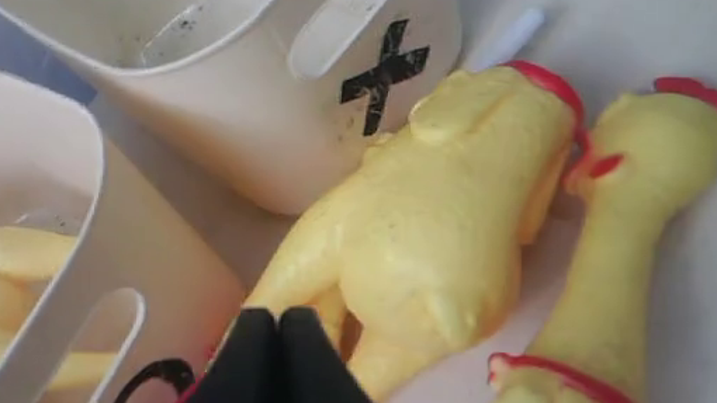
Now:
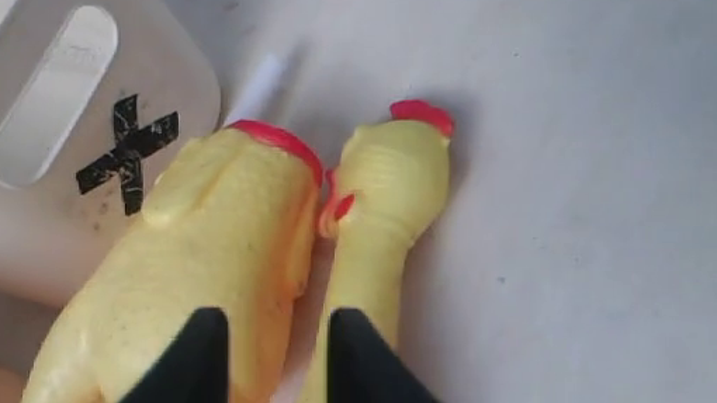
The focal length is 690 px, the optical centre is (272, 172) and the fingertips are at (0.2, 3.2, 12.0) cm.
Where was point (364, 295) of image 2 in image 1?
[625, 251]
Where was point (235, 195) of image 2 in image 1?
[510, 128]
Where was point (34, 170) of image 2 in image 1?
[318, 67]
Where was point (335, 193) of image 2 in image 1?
[591, 152]
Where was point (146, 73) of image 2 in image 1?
[421, 0]
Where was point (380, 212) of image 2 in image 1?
[649, 177]
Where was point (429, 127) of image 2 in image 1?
[706, 104]
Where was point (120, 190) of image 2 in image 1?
[366, 109]
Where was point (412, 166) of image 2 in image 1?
[691, 138]
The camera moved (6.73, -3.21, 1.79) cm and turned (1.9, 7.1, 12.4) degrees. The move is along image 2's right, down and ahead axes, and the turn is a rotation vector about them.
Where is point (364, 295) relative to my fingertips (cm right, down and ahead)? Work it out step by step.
Same point in image 1: (625, 251)
Lens distortion: small
Without the rotation = (625, 251) rotated by (-1.9, -7.1, -12.4) degrees = (535, 204)
Parallax in x = 535 - 364 = 171 px
Pixels from centre = 535 - 272 = 263 px
Depth = (focal length × move right - pixels from centre × move ahead) / parallax = (690 × 6.73 - 263 × 1.79) / 171 = (4643.7 - 470.77) / 171 = 4172.93 / 171 = 24.4 cm
Right of the camera = (x - centre x) × depth / focal length = (364 - 272) × 24.4 / 690 = 3.3 cm
Down from the camera = (y - centre y) × depth / focal length = (295 - 172) × 24.4 / 690 = 4.3 cm
Offset = (right, down, depth) - fingertips = (3.3, 4.3, 24.4) - (0.2, 3.2, 12.0) = (3.1, 1.1, 12.4) cm
Would the fingertips close on that exact spot? no
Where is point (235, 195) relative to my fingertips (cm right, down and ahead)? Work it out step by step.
Same point in image 1: (510, 128)
Lens distortion: small
Without the rotation = (510, 128) rotated by (-1.9, -7.1, -12.4) degrees = (406, 113)
Parallax in x = 406 - 235 = 171 px
Pixels from centre = 406 - 272 = 134 px
Depth = (focal length × move right - pixels from centre × move ahead) / parallax = (690 × 6.73 - 134 × 1.79) / 171 = (4643.7 - 239.86) / 171 = 4403.84 / 171 = 25.8 cm
Right of the camera = (x - centre x) × depth / focal length = (235 - 272) × 25.8 / 690 = -1.4 cm
Down from the camera = (y - centre y) × depth / focal length = (195 - 172) × 25.8 / 690 = 0.9 cm
Offset = (right, down, depth) - fingertips = (-1.4, 0.9, 25.8) - (0.2, 3.2, 12.0) = (-1.6, -2.3, 13.8) cm
Would the fingertips close on that exact spot? no
